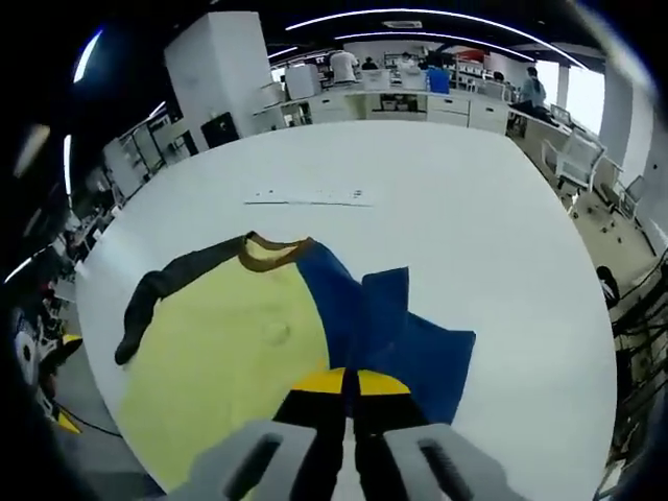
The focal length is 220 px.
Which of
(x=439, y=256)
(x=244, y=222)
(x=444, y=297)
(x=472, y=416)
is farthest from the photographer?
(x=244, y=222)

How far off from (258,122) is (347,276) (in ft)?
9.34

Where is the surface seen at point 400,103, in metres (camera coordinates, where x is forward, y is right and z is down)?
(3.411, 1.095, -3.270)

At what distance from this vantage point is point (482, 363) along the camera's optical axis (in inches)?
7.16

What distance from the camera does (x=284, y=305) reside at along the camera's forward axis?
257 millimetres

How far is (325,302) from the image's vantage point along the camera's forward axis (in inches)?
9.86

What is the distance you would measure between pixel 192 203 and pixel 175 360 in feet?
1.66

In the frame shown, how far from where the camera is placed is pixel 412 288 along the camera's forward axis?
255 mm

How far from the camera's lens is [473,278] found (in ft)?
0.81

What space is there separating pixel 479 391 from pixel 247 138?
125.5cm

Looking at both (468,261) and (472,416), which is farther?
(468,261)

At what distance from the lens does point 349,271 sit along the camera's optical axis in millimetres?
277

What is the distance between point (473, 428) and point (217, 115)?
3.09 meters

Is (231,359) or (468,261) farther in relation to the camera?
(468,261)

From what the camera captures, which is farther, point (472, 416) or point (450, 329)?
point (450, 329)

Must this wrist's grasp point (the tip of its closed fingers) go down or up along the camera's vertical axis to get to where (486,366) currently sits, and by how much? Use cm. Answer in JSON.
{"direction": "down", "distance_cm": 4.9}

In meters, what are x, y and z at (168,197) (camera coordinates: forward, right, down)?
(0.650, -0.723, -0.284)

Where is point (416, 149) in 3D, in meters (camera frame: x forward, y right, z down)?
(0.507, 0.191, -0.315)

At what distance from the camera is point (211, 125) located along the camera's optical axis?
1.81 m

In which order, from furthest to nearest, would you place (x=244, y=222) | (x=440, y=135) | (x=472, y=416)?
(x=440, y=135) > (x=244, y=222) > (x=472, y=416)

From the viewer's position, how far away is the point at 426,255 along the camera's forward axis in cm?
28.3

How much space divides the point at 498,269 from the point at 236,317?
356 mm

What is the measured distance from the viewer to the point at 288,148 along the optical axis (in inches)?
25.31

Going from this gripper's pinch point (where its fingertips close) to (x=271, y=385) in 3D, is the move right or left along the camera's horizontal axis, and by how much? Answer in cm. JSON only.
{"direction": "left", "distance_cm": 8.8}

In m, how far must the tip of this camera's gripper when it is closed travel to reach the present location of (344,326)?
0.10

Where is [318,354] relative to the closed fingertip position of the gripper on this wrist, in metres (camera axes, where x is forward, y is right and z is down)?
(0.084, -0.038, 0.034)

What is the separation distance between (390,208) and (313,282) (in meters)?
0.19
